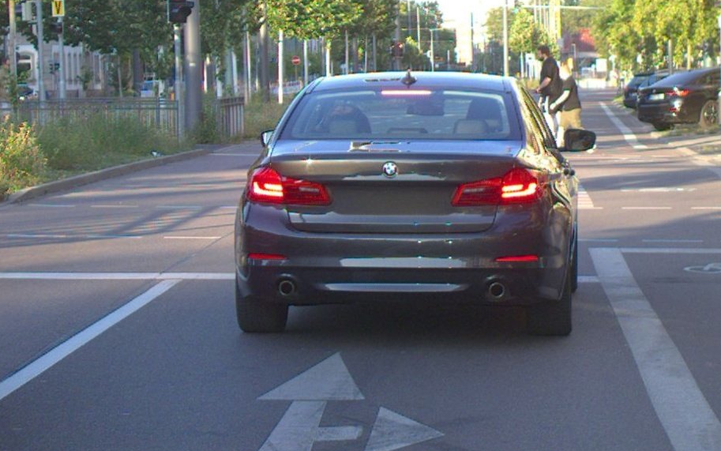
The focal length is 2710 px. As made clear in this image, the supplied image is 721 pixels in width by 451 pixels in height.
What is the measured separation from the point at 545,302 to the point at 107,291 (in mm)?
3927

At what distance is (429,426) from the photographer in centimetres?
1126

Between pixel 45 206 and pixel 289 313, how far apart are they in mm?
12526

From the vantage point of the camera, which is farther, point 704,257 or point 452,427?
point 704,257

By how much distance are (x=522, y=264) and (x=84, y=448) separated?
13.2ft

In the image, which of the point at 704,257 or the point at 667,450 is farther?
the point at 704,257

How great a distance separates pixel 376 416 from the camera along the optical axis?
11.6 m

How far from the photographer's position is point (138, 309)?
54.3 feet

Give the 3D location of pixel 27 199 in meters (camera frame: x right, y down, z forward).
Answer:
(-3.54, -0.27, 28.65)

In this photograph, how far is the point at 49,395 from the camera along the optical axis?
1238 cm

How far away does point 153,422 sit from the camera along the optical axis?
1141 centimetres

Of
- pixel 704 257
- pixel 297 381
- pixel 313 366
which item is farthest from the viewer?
pixel 704 257

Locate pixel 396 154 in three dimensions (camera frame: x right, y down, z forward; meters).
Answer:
(0.19, -0.37, 14.20)

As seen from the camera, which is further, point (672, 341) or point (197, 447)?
point (672, 341)

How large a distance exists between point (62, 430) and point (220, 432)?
64 centimetres

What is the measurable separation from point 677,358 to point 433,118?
1.79 metres

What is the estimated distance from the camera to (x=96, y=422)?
11.3m

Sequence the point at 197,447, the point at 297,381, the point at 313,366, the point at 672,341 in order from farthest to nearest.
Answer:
1. the point at 672,341
2. the point at 313,366
3. the point at 297,381
4. the point at 197,447

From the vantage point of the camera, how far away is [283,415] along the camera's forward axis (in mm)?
11631

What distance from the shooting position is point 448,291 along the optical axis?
1421 centimetres

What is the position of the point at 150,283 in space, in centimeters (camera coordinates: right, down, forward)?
(-143, 39, 1838)

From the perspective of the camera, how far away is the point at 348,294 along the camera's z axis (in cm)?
1433

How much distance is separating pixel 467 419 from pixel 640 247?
34.5 ft
